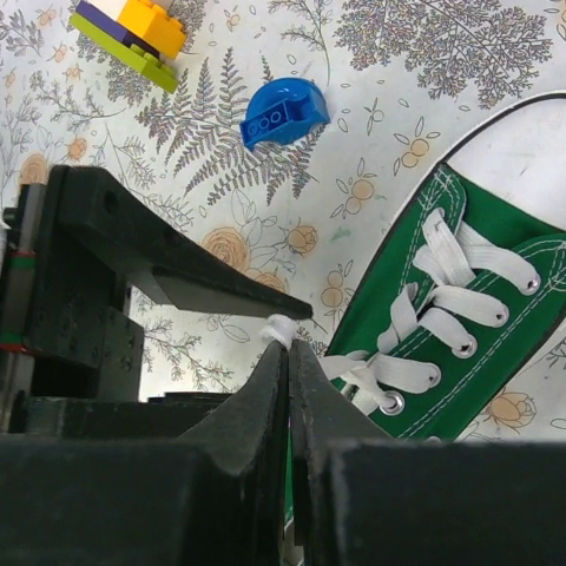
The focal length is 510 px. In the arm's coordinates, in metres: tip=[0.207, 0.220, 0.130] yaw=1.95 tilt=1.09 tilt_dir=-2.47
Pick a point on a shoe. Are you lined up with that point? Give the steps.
Shoe: at (498, 262)
Where the gripper would land if lowered straight down: (364, 353)
Error right in the image ≈ 0.050 m
Error up in the image ≈ 0.034 m
Image right, in the arm's axes = (cos(yaw), sin(yaw)) = (cos(1.95), sin(1.95)) = (-0.370, 0.929)
Image up, in the arm's axes = (-sin(yaw), cos(yaw)) = (-0.929, -0.370)
Move = error right * image right + error up * image up = 0.050 * (-0.370, 0.929) + 0.034 * (-0.929, -0.370) = (-0.050, 0.034) m
New position = tip + move = (0.207, 0.220) + (-0.050, 0.034) = (0.157, 0.254) m
Distance to move = sqrt((-0.050)^2 + 0.034^2) = 0.060 m
Lined up (within 0.02 m)? 0.060 >= 0.02, so no
